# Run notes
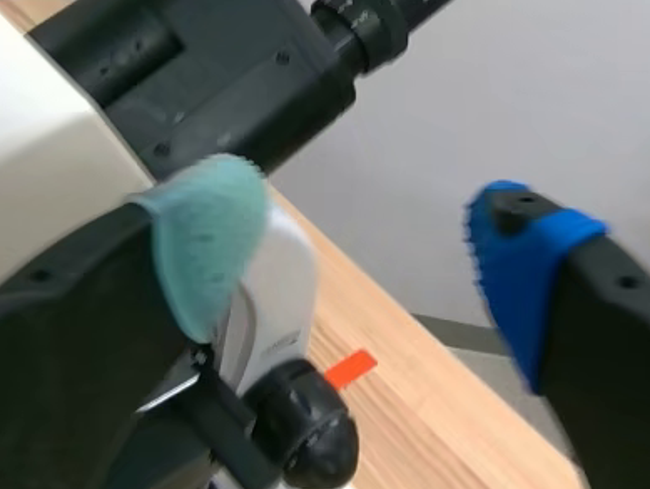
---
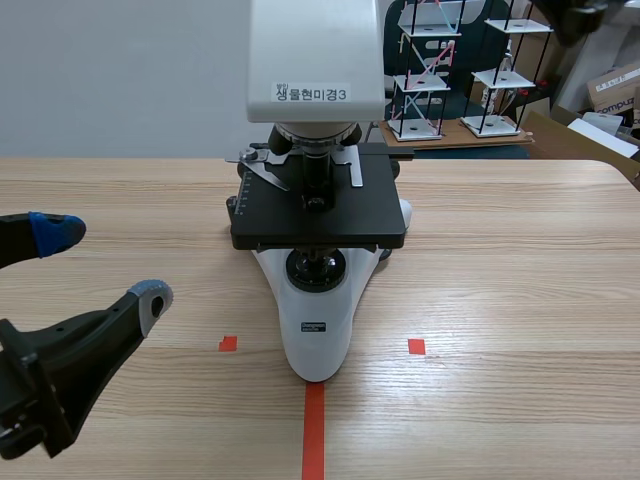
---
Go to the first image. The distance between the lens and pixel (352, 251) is 1414 mm.
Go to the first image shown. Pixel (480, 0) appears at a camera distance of 1037 mm.
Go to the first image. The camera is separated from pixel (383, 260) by 1420 mm.
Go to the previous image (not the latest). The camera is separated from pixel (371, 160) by 1265 mm.
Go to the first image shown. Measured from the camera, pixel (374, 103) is 1184 mm away.
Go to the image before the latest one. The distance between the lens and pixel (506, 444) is 517 mm.
